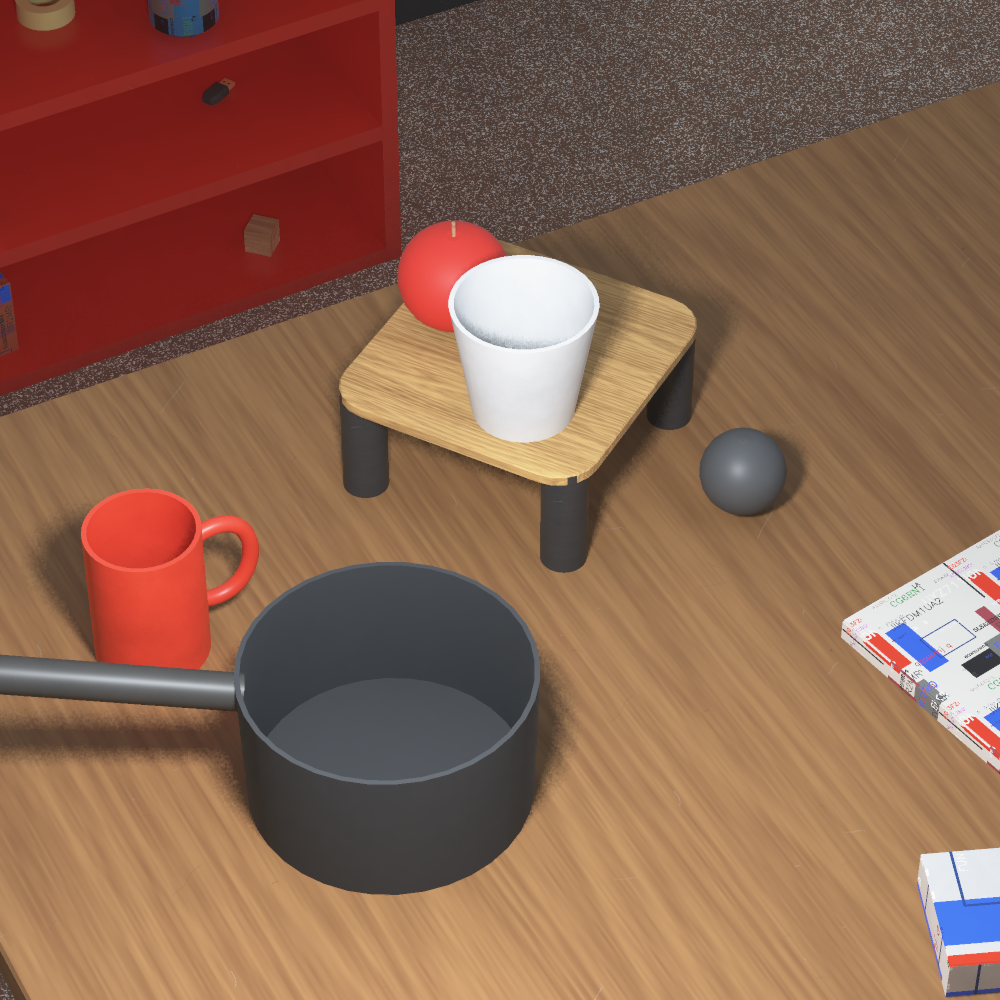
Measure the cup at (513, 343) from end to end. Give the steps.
Physical span ≈ 11.0 cm
Edge pixels: (492, 434), (535, 256)
Apparent span = √((535 − 492)² + (434 − 256)²) = 183 px
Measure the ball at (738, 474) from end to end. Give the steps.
Physical span ≈ 5.3 cm
Edge pixels: (712, 502), (773, 440)
Apparent span = √((773 − 712)² + (502 − 440)²) = 87 px
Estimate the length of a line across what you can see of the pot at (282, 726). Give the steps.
Physical span ≈ 15.3 cm
Edge pixels: (255, 618), (323, 883)
Apparent span = √((323 − 255)² + (883 − 618)²) = 274 px
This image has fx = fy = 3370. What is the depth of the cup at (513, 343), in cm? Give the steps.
Depth = focal length × physical span ÷ apparent span = 3370 × 11.0 ÷ 183 = 202.6 cm
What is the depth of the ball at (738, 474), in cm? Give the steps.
Depth = focal length × physical span ÷ apparent span = 3370 × 5.3 ÷ 87 = 205.3 cm
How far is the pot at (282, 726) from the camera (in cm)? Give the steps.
Depth = focal length × physical span ÷ apparent span = 3370 × 15.3 ÷ 274 = 188.2 cm
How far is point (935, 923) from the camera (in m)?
1.83
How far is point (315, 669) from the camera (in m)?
1.96
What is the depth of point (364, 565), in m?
1.93
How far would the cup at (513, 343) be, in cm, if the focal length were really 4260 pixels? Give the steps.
Depth = focal length × physical span ÷ apparent span = 4260 × 11.0 ÷ 183 = 256.1 cm
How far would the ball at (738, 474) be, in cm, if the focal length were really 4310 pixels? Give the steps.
Depth = focal length × physical span ÷ apparent span = 4310 × 5.3 ÷ 87 = 262.6 cm
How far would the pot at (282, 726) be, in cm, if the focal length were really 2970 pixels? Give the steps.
Depth = focal length × physical span ÷ apparent span = 2970 × 15.3 ÷ 274 = 165.8 cm
